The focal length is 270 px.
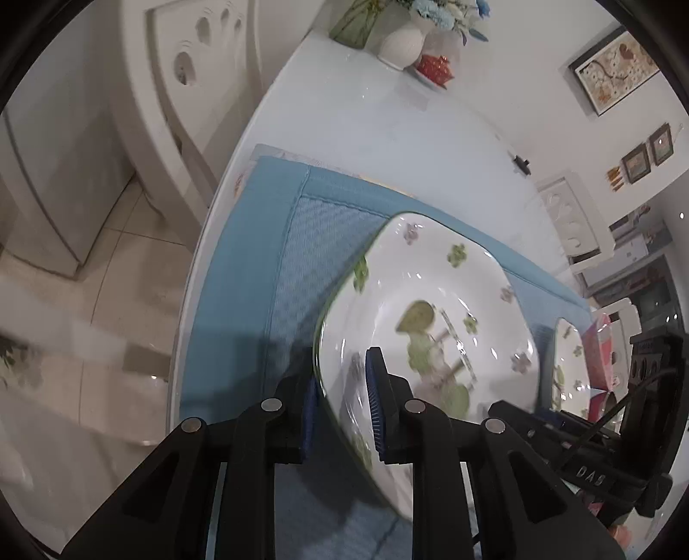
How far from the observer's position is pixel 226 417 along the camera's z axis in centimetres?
9.9

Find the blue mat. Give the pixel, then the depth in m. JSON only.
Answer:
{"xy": [301, 258], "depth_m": 0.147}

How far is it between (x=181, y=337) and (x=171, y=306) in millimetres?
828

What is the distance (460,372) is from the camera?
17.1 centimetres

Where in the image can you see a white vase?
(405,38)

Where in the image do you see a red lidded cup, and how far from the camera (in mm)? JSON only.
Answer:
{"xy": [435, 69], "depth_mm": 466}

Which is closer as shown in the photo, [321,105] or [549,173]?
[321,105]

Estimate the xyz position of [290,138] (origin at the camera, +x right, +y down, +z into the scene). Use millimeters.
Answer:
(-45, -130, 201)

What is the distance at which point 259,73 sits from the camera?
0.35 metres

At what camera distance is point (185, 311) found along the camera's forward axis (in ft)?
0.37

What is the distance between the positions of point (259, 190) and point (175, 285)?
0.83 metres

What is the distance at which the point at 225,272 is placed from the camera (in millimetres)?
124

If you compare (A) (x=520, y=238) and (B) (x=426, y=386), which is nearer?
(B) (x=426, y=386)

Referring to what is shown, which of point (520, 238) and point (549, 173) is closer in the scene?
point (520, 238)

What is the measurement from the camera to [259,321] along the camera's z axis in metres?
0.12

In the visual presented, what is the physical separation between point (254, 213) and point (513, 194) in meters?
0.52

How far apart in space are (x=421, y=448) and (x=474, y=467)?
21 millimetres

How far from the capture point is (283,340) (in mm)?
125

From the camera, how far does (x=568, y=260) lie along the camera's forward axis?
586 millimetres

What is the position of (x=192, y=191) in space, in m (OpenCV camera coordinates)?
(-0.141, -0.091, 0.209)

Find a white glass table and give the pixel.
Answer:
(387, 112)
